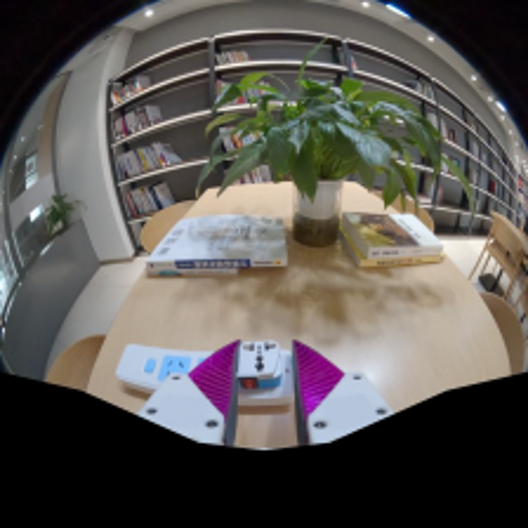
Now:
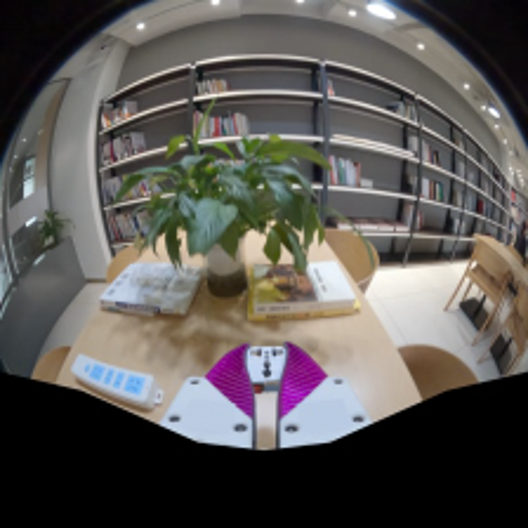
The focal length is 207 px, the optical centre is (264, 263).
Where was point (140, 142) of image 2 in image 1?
[155, 114]
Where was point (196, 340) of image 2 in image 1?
[313, 295]
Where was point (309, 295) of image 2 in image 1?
[410, 241]
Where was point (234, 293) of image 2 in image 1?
[328, 242]
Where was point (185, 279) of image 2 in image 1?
[266, 228]
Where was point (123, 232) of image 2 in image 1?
[140, 207]
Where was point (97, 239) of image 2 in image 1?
[112, 217]
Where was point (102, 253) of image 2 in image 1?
[118, 231]
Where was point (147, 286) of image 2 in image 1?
[218, 238]
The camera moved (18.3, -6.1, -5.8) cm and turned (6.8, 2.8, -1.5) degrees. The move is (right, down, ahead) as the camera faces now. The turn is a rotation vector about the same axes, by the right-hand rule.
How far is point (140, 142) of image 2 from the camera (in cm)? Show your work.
Same point in image 1: (155, 114)
Lens distortion: too large to triangulate
Depth by eye ≈ 147.8 cm
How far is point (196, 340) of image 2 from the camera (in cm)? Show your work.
Same point in image 1: (313, 295)
Lens distortion: too large to triangulate
Depth by eye ≈ 35.3 cm
